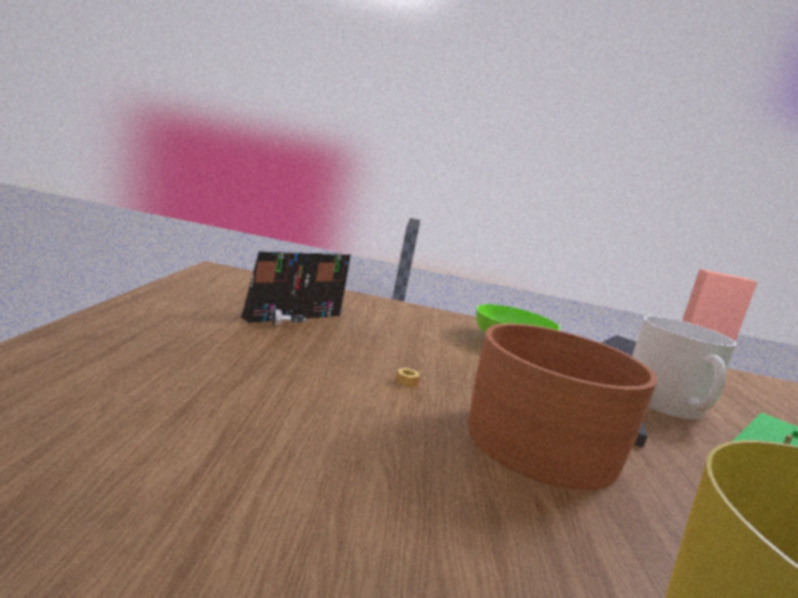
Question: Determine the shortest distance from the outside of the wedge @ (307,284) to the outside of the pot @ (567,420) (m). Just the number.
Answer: 0.247

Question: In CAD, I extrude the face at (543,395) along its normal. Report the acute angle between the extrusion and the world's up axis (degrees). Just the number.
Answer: 89

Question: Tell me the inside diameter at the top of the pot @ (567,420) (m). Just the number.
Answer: 0.121

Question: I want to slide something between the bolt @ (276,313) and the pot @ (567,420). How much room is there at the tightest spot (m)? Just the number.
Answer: 0.224

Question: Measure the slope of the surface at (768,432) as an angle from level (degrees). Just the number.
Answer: 0

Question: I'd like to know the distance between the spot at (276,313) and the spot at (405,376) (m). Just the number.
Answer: 0.169

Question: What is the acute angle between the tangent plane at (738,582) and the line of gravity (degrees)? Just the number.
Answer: 3

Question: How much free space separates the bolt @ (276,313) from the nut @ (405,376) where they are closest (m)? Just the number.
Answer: 0.142

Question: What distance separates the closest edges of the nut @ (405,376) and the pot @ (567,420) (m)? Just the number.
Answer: 0.061

